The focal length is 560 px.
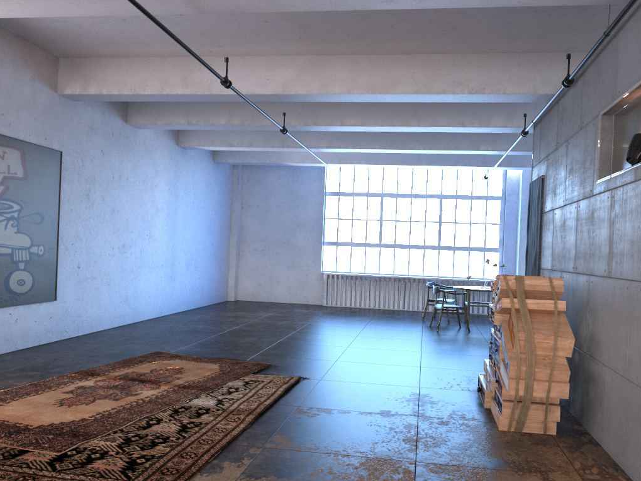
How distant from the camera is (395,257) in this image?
1446 cm

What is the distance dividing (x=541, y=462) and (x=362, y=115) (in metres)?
6.31

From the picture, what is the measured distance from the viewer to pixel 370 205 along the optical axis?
48.0 ft

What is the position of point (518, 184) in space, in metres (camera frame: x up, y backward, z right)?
(1.41, -13.82, 4.96)

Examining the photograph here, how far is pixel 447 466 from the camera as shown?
3779 mm

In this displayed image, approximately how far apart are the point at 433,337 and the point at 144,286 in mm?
5388

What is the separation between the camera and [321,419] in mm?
4754

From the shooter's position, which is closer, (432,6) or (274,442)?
(274,442)

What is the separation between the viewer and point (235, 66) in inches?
295

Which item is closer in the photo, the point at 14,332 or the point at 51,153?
the point at 14,332

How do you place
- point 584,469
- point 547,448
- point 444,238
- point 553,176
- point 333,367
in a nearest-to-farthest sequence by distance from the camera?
point 584,469
point 547,448
point 553,176
point 333,367
point 444,238

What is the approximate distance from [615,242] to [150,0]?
4.22m

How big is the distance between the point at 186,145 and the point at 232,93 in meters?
4.48

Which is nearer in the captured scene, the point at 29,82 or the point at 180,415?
the point at 180,415

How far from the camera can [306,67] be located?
730 centimetres

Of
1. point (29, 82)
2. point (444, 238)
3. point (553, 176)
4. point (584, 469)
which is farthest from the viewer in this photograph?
point (444, 238)

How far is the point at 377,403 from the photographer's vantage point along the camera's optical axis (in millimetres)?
5320

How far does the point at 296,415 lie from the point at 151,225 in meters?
6.83

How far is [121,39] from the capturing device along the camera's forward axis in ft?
23.3

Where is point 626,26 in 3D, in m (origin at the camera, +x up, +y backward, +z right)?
(1.62, -4.16, 2.32)

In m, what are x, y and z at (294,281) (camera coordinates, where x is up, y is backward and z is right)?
(-1.10, -14.84, -0.70)

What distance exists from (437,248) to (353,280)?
232 centimetres

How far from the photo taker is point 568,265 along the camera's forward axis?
18.1 feet
